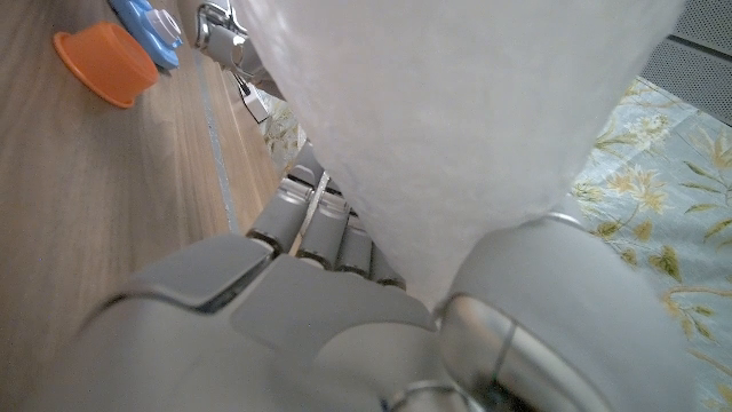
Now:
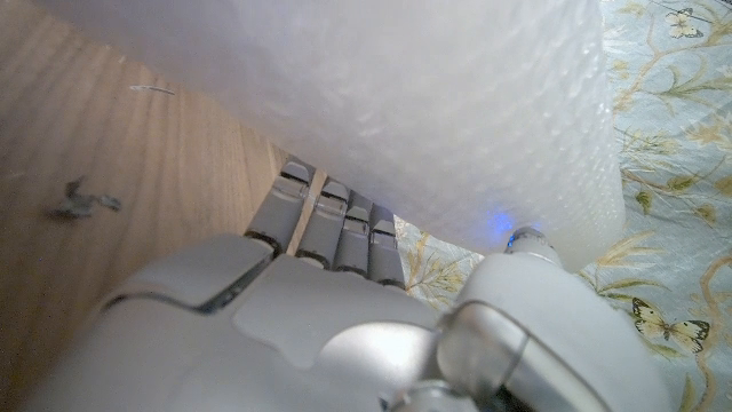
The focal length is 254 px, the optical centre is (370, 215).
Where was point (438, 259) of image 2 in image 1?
hidden
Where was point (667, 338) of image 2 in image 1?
hidden
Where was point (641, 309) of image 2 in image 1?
hidden
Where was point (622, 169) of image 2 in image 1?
hidden
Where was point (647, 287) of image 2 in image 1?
hidden
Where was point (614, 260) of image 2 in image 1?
hidden
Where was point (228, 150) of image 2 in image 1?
[95, 258]
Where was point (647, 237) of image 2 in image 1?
hidden
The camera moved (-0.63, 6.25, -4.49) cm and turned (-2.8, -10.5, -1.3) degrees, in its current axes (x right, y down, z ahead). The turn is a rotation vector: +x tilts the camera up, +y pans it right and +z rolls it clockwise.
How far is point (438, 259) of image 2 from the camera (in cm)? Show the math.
Match in image 1: hidden, so can't triangulate
Depth ≈ 51.3 cm
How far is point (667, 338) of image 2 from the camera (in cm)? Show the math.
Match in image 1: hidden, so can't triangulate
Depth ≈ 36.4 cm
